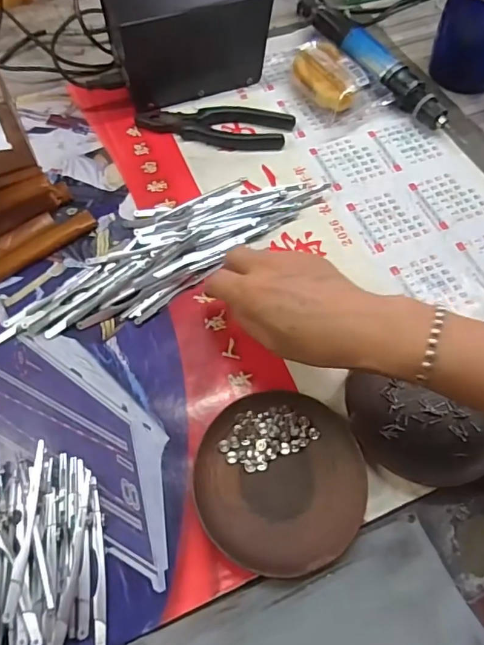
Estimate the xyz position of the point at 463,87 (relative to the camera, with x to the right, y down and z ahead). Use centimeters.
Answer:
(26.7, -28.4, 55.6)

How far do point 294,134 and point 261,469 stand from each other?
355 millimetres

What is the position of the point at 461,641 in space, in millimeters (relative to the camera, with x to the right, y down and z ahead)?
(131, 189, 296)

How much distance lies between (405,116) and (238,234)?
0.26m

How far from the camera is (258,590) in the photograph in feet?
1.02

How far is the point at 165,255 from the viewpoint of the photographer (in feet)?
1.38

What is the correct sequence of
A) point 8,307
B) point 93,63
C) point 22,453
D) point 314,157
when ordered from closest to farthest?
point 22,453, point 8,307, point 314,157, point 93,63

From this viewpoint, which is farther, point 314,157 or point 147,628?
point 314,157

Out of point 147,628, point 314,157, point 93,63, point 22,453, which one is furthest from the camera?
point 93,63

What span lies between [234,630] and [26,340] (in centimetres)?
26.2

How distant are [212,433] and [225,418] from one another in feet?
0.04

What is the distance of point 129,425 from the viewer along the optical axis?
365mm

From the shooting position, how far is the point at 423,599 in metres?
0.30

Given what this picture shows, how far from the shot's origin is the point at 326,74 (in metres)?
0.50

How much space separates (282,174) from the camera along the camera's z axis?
1.594ft

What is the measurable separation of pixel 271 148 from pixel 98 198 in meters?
0.19

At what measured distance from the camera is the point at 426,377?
28.0cm

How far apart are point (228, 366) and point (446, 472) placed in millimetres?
175

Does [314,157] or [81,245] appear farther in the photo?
[314,157]

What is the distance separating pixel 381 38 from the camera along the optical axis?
600mm

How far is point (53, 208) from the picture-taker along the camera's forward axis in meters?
0.45

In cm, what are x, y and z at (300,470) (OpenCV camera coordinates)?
(4.1, 10.3, 34.3)

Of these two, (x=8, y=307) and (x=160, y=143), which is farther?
(x=160, y=143)
